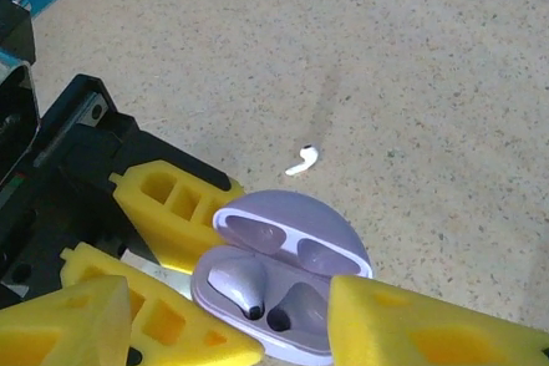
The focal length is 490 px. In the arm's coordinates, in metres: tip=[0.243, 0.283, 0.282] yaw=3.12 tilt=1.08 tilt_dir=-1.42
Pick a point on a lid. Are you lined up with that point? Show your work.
Lid: pixel (281, 224)
Where the gripper would land if it went straight down: (291, 346)
Gap right in the image ≈ 0.003 m
Gap up in the image ≈ 0.030 m
Image right, in the arm's axes = (cos(yaw), sin(yaw)) = (cos(3.12), sin(3.12)) = (-1.000, 0.022)
Image up, in the arm's axes = (-sin(yaw), cos(yaw)) = (-0.022, -1.000)
Move = gap right × image right + gap up × image up = 0.003 × (-1.000, 0.022) + 0.030 × (-0.022, -1.000) = (-0.004, -0.030) m
Target = tip + move = (0.243, 0.283) + (-0.004, -0.030) = (0.239, 0.253) m
Distance to move = √((-0.004)² + (-0.030)²) = 0.030 m
Lined up (within 0.02 m)? 0.030 ≥ 0.02, so no
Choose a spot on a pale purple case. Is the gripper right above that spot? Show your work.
Pale purple case: pixel (306, 244)
Where the gripper would land if it went straight down: (291, 346)
Gap right in the image ≈ 0.008 m
Gap up in the image ≈ 0.026 m
Image right, in the arm's axes = (cos(yaw), sin(yaw)) = (cos(3.12), sin(3.12)) = (-1.000, 0.022)
Image up, in the arm's axes = (-sin(yaw), cos(yaw)) = (-0.022, -1.000)
Move = gap right × image right + gap up × image up = 0.008 × (-1.000, 0.022) + 0.026 × (-0.022, -1.000) = (-0.009, -0.026) m
Target = tip + move = (0.243, 0.283) + (-0.009, -0.026) = (0.234, 0.257) m
Distance to move = √((-0.009)² + (-0.026)²) = 0.028 m
Lined up (within 0.02 m)? 0.028 ≥ 0.02, so no
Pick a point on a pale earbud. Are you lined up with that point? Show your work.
Pale earbud: pixel (237, 278)
Where the gripper would land if it went straight down: (291, 346)
Gap right in the image ≈ -0.012 m
Gap up in the image ≈ 0.018 m
Image right, in the arm's axes = (cos(yaw), sin(yaw)) = (cos(3.12), sin(3.12)) = (-1.000, 0.022)
Image up, in the arm's axes = (-sin(yaw), cos(yaw)) = (-0.022, -1.000)
Move = gap right × image right + gap up × image up = -0.012 × (-1.000, 0.022) + 0.018 × (-0.022, -1.000) = (0.012, -0.018) m
Target = tip + move = (0.243, 0.283) + (0.012, -0.018) = (0.255, 0.265) m
Distance to move = √(0.012² + (-0.018)²) = 0.022 m
Lined up (within 0.02 m)? 0.022 ≥ 0.02, so no
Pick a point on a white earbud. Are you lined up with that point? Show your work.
White earbud: pixel (309, 153)
Where the gripper would land if it went straight down: (291, 346)
Gap right in the image ≈ -0.012 m (measured parallel to the ground, though from here the point appears right of the landing spot)
Gap up in the image ≈ 0.172 m
Image right, in the arm's axes = (cos(yaw), sin(yaw)) = (cos(3.12), sin(3.12)) = (-1.000, 0.022)
Image up, in the arm's axes = (-sin(yaw), cos(yaw)) = (-0.022, -1.000)
Move = gap right × image right + gap up × image up = -0.012 × (-1.000, 0.022) + 0.172 × (-0.022, -1.000) = (0.008, -0.172) m
Target = tip + move = (0.243, 0.283) + (0.008, -0.172) = (0.251, 0.111) m
Distance to move = √(0.008² + (-0.172)²) = 0.172 m
Lined up (within 0.02 m)? 0.172 ≥ 0.02, so no
